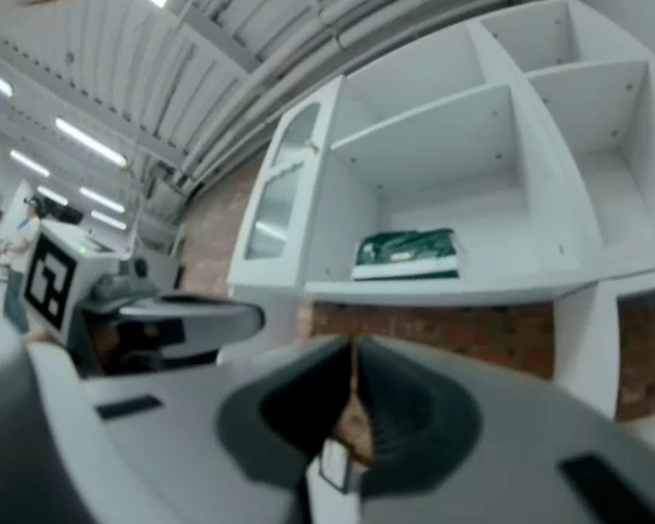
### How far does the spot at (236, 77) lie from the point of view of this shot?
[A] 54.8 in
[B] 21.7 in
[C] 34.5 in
A

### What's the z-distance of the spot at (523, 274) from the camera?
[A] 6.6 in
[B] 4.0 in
A

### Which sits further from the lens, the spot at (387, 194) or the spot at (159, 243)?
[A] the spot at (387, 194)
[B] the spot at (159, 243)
B

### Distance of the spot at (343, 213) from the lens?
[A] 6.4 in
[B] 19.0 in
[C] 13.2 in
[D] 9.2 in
B

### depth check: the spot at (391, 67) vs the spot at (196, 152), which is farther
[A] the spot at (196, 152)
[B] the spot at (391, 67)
A

